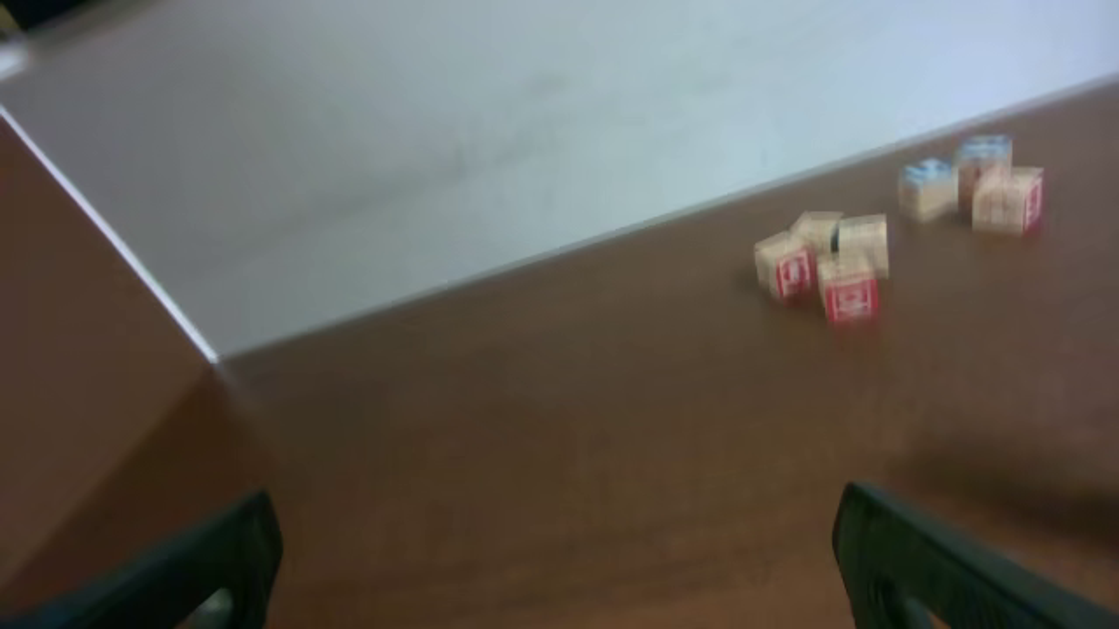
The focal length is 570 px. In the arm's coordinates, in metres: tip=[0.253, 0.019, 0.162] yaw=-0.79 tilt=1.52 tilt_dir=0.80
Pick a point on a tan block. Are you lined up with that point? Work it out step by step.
Tan block: at (1007, 191)
Spot straight below the gripper: below the image
Error right in the image ≈ 0.276 m
Error up in the image ≈ 0.310 m
Image right, in the arm's axes = (cos(yaw), sin(yaw)) = (cos(-0.79), sin(-0.79)) = (0.704, -0.710)
Image up, in the arm's axes = (-sin(yaw), cos(yaw)) = (0.710, 0.704)
Move = error right × image right + error up × image up = 0.276 × (0.704, -0.710) + 0.310 × (0.710, 0.704) = (0.414, 0.022) m
New position = tip + move = (0.253, 0.019) + (0.414, 0.022) = (0.667, 0.041) m
Distance to move = √(0.414² + 0.022²) = 0.415 m
Lined up (within 0.02 m)? 0.415 ≥ 0.02, so no
